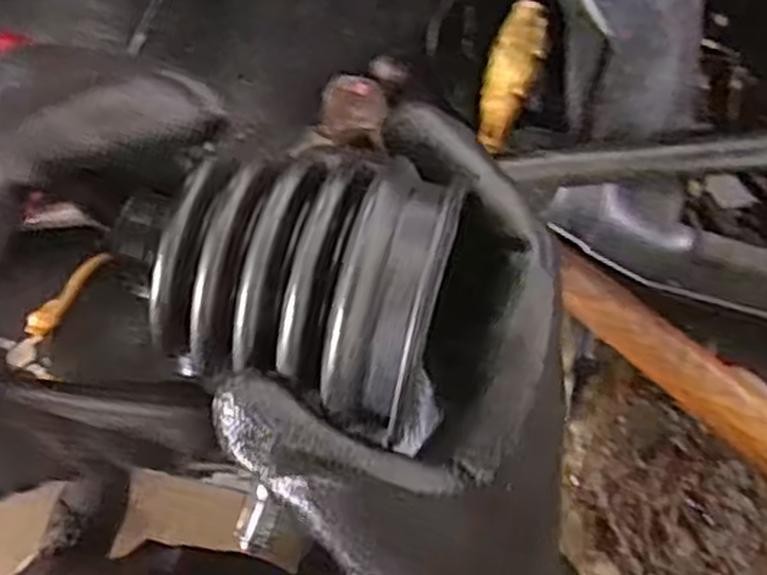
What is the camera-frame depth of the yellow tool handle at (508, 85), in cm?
54.2
